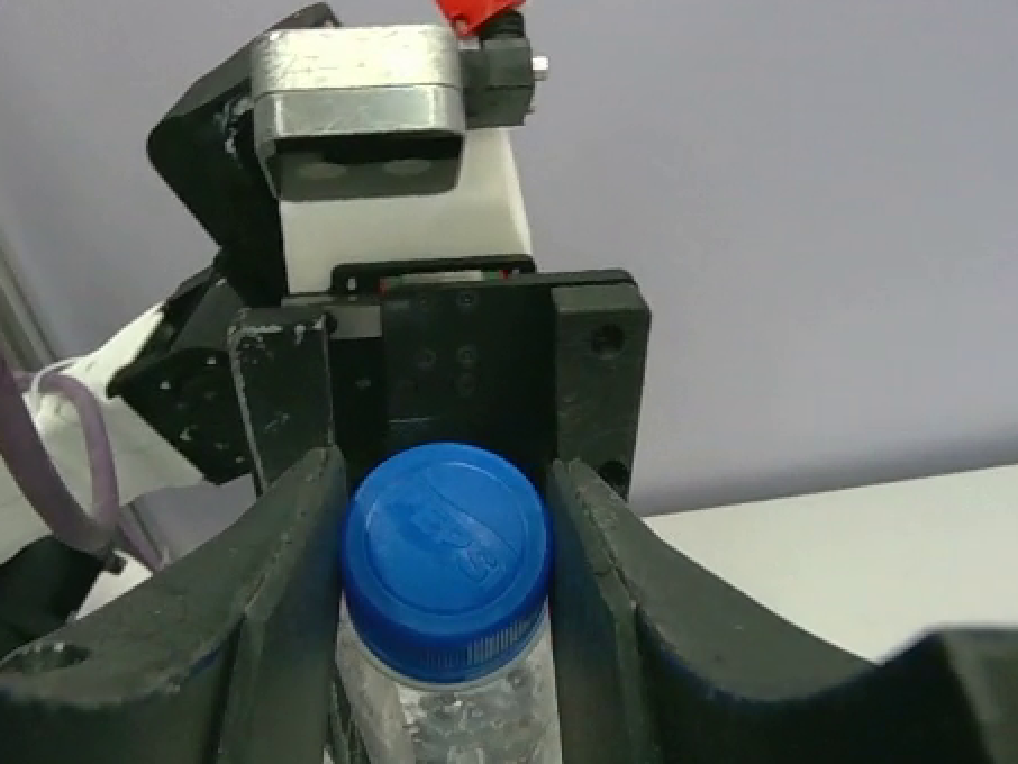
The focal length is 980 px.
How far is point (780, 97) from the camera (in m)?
0.612
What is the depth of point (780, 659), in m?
0.074
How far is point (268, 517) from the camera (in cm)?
11.5
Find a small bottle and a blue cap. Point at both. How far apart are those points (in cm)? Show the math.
Small bottle: at (448, 679), depth ≈ 12.9 cm
Blue cap: at (448, 533), depth ≈ 12.7 cm
Offset in the image plane ≈ 2.0 cm
Depth offset = 12.9 − 12.7 = 0.2 cm
Total distance = √(offset in the image plane² + depth offset²) = √(2.0² + 0.2²) = 2.0 cm
